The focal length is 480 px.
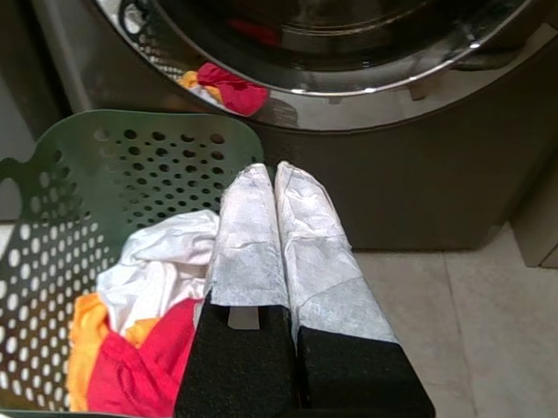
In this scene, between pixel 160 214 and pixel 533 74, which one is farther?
pixel 160 214

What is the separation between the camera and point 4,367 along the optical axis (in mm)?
476

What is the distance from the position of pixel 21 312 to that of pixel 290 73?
1.323ft

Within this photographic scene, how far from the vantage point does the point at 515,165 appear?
66.3 cm

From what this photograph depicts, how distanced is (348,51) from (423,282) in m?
0.43

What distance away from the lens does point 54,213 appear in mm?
582

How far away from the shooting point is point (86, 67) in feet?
1.80

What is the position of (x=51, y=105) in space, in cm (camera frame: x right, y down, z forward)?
(-32.5, -14.8, 64.9)

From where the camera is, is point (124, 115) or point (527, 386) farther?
point (527, 386)

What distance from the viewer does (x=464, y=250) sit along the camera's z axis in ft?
2.76

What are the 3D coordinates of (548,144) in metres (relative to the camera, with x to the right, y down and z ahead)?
(0.341, -0.082, 0.639)

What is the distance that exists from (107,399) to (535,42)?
0.60 metres

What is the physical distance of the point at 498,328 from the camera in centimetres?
76.2

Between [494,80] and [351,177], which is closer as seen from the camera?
[494,80]

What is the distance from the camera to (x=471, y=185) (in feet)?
2.29

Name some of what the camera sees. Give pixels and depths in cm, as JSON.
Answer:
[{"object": "clothes", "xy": [156, 262], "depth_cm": 69.7}]

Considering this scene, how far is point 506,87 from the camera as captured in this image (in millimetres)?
554

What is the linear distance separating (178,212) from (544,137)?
50.7 centimetres
